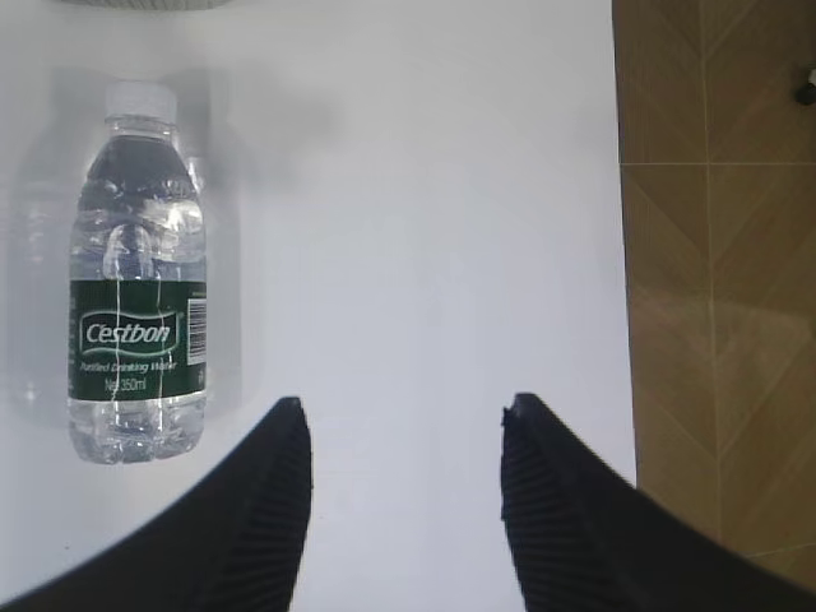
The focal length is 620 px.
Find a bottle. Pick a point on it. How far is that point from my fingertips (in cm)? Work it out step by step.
Where the fingertips would meet: at (405, 413), depth: about 12.1 cm
Bottle: at (137, 274), depth: about 28.2 cm
Forward = object depth - fingertip depth = 28.2 - 12.1 = 16.1 cm
Right of the fingertips: about -12.2 cm
Down from the fingertips: about -2.9 cm
Straight-line distance = sqrt(forward^2 + right^2 + down^2) = sqrt(16.1^2 + (-12.2)^2 + (-2.9)^2) = 20.4 cm
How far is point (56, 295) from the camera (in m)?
0.327
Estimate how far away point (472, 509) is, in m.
0.382
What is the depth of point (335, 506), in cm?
36.2
